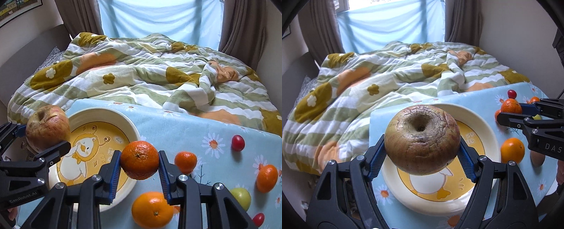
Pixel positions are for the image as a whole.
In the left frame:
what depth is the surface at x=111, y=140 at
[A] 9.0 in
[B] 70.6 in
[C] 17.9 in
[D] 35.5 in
[A] 9.0 in
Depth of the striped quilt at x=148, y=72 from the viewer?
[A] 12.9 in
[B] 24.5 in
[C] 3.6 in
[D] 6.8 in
[B] 24.5 in
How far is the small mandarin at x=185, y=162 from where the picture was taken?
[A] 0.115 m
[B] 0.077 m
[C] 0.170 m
[C] 0.170 m
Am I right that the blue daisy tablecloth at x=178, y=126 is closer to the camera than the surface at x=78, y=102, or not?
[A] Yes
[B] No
[A] Yes
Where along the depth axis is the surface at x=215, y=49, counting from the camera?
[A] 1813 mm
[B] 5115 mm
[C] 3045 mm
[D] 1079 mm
[D] 1079 mm
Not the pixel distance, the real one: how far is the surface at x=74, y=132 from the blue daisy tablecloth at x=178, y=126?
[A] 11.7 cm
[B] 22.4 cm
[B] 22.4 cm
